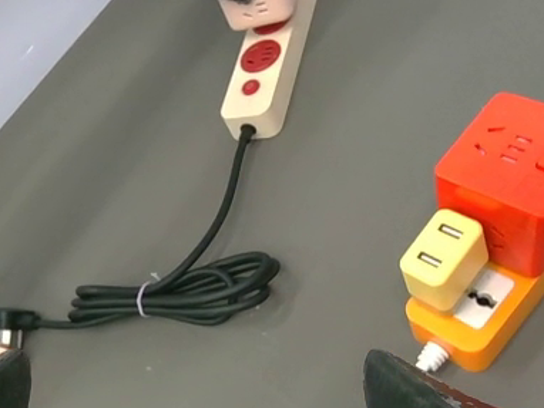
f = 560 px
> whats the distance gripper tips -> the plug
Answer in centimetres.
20 centimeters.
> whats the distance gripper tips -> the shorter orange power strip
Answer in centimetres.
21 centimeters.
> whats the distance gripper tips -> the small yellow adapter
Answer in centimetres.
18 centimeters.
